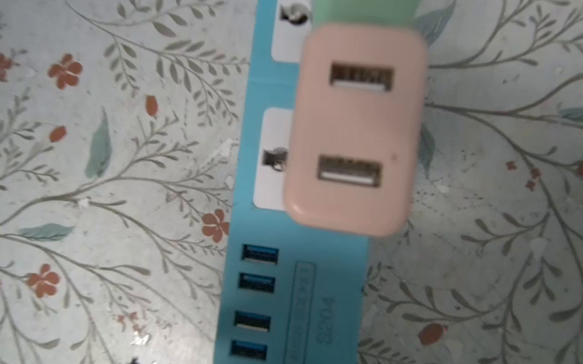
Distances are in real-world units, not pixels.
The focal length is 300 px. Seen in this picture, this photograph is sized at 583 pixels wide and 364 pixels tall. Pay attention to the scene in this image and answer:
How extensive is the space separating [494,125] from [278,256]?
0.11m

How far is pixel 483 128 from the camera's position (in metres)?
0.14

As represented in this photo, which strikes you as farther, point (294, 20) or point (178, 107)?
point (178, 107)

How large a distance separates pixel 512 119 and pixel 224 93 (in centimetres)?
12.6

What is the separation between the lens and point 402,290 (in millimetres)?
128

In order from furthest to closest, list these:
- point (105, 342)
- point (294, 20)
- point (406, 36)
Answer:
point (105, 342) > point (294, 20) > point (406, 36)

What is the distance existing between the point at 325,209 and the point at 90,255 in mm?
132

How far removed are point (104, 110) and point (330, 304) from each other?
0.13m

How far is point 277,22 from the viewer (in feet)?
0.37

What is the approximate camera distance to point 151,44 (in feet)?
0.49

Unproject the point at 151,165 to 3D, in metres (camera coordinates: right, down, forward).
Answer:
(-0.066, -0.007, 0.142)

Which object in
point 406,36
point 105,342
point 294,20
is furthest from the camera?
point 105,342

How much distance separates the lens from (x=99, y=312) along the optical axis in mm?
135

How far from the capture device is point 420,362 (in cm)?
12.4

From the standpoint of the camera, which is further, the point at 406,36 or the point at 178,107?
the point at 178,107

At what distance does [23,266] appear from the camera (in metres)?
0.14

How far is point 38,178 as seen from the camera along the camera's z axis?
145mm

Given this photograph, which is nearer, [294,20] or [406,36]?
[406,36]

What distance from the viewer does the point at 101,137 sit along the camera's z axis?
0.15 metres

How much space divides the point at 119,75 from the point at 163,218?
69mm

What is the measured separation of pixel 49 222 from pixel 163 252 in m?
0.06

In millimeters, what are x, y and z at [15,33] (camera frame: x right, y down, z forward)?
(-140, -70, 156)

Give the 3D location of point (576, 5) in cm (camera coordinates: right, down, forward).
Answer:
(12.1, -6.9, 13.9)
